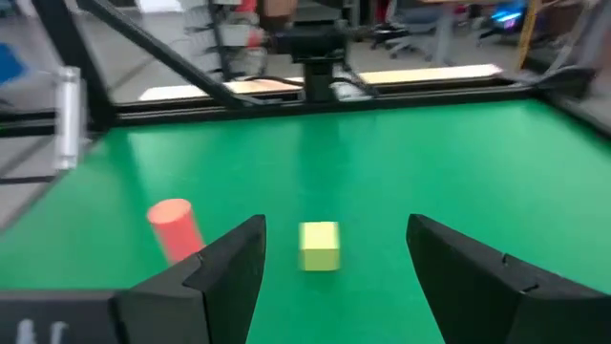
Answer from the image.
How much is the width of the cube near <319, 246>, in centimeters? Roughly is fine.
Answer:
3
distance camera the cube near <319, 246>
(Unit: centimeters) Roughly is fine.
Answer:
25
